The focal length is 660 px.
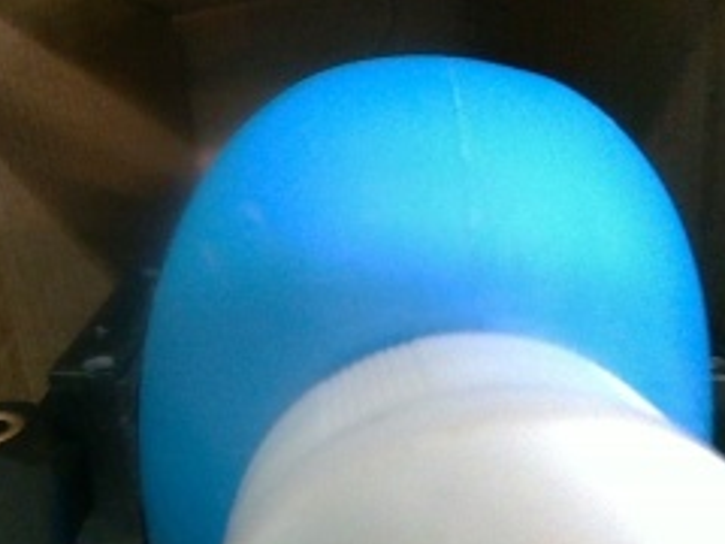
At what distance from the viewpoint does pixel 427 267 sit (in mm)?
70

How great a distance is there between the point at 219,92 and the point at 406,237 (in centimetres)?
15.4

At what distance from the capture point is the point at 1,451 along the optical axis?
66 mm

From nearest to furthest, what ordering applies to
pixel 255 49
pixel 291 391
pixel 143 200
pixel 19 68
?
pixel 291 391
pixel 19 68
pixel 143 200
pixel 255 49

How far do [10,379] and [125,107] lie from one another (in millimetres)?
84

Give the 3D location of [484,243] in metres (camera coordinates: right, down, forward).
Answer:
(0.013, -0.003, 0.071)

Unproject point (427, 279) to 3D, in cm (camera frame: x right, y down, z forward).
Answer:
(0.7, 0.1, 7.0)

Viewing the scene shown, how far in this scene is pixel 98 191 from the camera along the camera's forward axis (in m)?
0.127

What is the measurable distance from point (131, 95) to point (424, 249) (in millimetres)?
108

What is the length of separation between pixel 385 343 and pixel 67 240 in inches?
2.23

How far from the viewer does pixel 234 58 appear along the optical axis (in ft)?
0.668

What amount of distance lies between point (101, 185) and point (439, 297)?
0.086 meters

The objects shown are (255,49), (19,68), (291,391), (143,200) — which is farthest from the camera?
(255,49)

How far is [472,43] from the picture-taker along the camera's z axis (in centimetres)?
20.6

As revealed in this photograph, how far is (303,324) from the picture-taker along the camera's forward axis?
0.071 meters

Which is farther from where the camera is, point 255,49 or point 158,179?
point 255,49

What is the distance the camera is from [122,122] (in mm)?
143

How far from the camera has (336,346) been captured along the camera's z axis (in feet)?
0.232

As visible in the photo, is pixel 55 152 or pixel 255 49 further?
pixel 255 49

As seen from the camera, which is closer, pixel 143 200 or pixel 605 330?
pixel 605 330

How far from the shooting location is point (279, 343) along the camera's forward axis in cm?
7.1

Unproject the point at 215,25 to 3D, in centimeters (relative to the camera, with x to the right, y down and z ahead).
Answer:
(-4.6, -7.7, 20.0)
